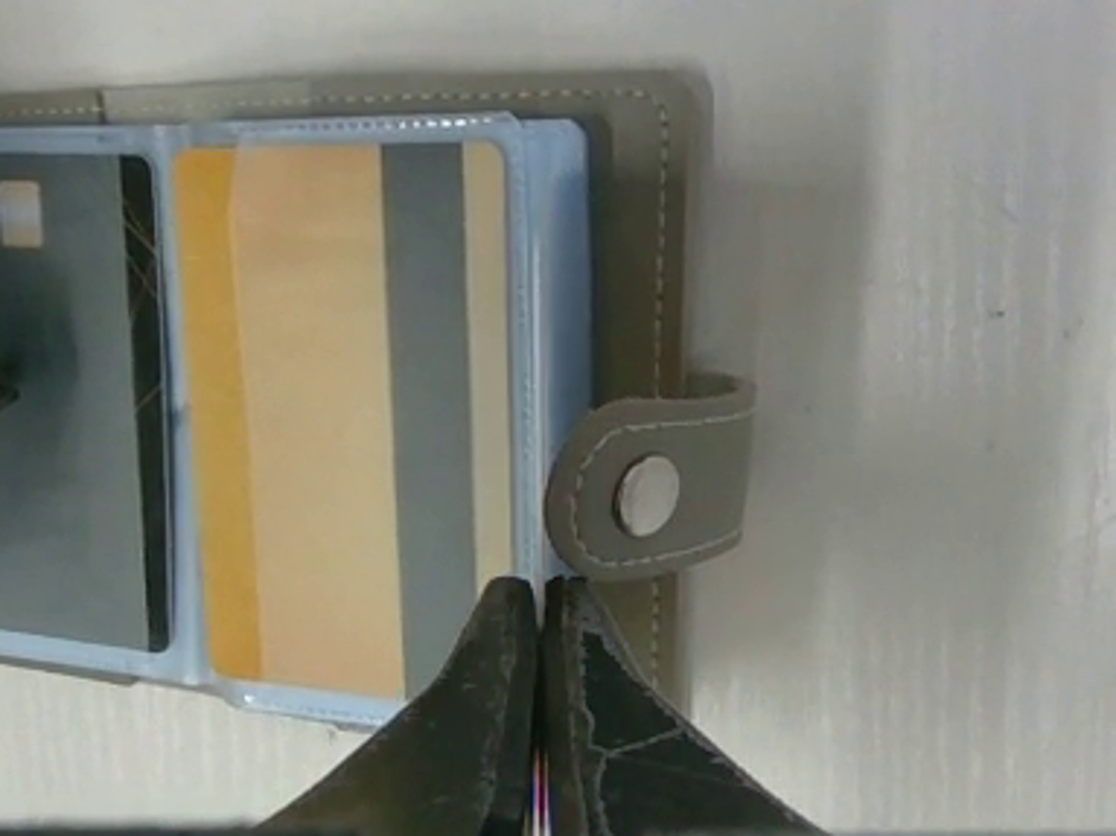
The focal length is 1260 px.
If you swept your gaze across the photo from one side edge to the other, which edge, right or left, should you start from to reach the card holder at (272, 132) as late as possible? right
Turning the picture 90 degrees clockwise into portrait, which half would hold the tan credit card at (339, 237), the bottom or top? top
